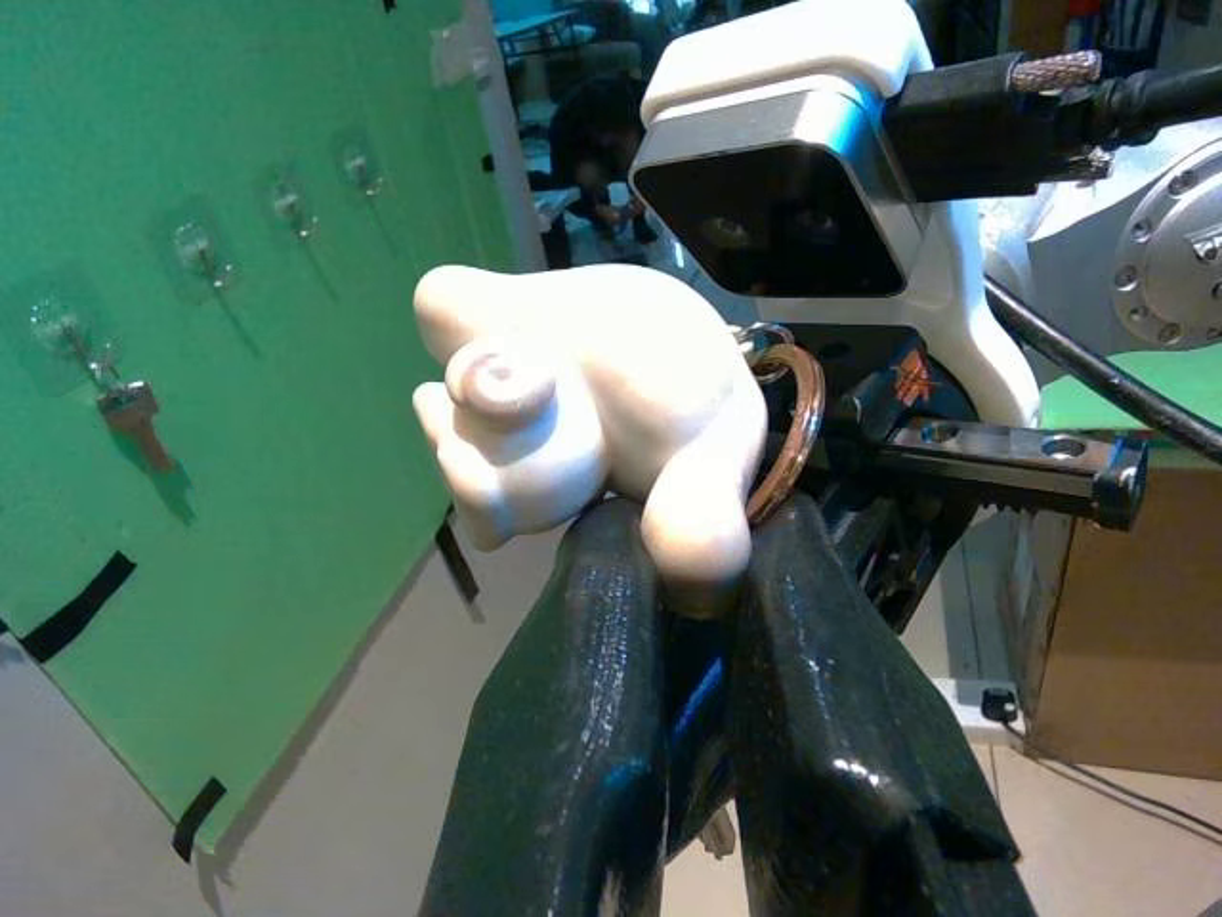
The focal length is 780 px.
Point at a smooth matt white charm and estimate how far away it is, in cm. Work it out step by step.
Location: (594, 409)
Edge pixels: (428, 435), (764, 435)
Size in pixels = 764 - 428 = 336 px
Physical size ≈ 4.1 cm
Depth = focal length · physical size / size in pixels = 780 · 4.1 / 336 = 9.5 cm
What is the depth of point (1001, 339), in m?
0.154
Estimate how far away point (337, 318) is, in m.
0.563
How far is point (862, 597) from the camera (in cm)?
7.5
